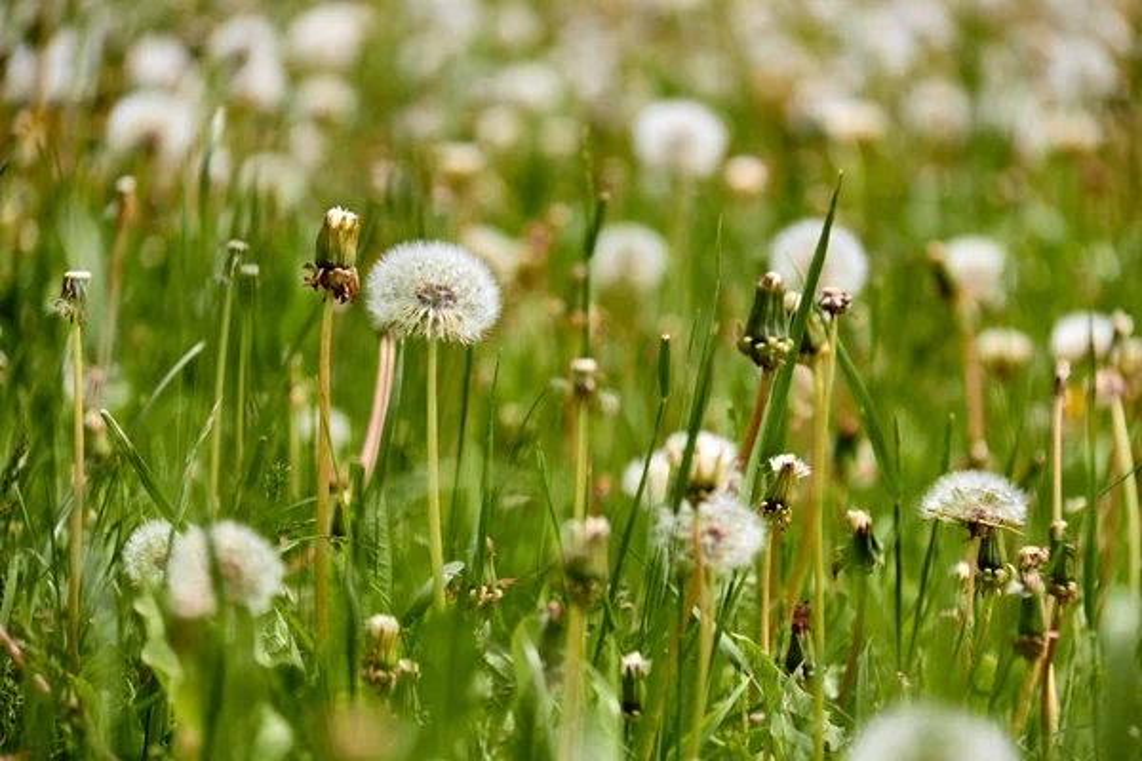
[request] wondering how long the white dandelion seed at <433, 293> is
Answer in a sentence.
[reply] I make the white dandelion seed at <433, 293> about 39mm.
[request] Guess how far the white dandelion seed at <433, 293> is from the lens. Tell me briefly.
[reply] Estimated at 629mm.
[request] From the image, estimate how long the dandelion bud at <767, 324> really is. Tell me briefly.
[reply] Maybe 28mm.
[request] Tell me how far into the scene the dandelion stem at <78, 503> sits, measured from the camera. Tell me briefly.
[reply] 594mm from the camera.
